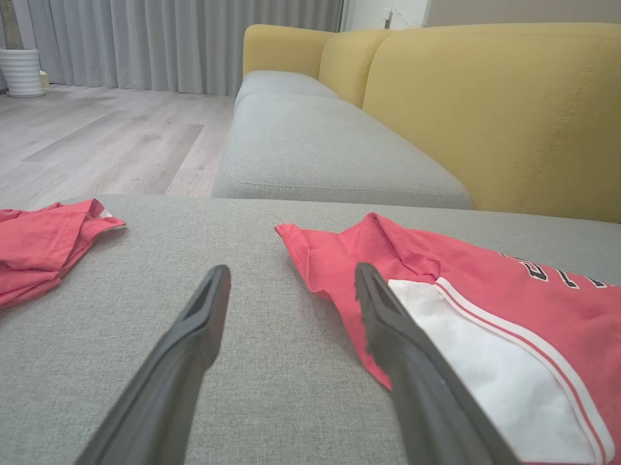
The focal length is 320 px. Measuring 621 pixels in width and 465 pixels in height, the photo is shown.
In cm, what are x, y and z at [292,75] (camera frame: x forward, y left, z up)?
(234.9, 13.3, 115.3)

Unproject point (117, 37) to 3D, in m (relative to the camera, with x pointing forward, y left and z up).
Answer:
(3.095, 1.956, 1.994)

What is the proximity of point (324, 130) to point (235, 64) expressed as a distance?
3069 millimetres

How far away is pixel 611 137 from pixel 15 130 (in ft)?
8.63

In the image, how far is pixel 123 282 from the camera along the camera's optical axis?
0.870ft

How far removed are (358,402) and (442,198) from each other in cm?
56.8

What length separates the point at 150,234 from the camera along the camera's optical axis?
33.7 centimetres

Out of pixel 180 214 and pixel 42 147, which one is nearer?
pixel 180 214

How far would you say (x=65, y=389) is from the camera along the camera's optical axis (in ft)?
0.59

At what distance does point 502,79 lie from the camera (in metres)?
0.72

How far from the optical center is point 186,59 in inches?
129.47

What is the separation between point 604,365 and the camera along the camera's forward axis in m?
0.22

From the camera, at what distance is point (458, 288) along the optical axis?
0.28 metres

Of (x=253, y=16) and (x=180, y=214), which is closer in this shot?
(x=180, y=214)

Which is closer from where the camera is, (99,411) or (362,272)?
(362,272)

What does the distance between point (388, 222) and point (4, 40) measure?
374.9 centimetres

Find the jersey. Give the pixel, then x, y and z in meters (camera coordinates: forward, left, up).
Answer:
(522,316), at (0.247, -0.163, -0.065)

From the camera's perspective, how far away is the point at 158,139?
6.144 feet
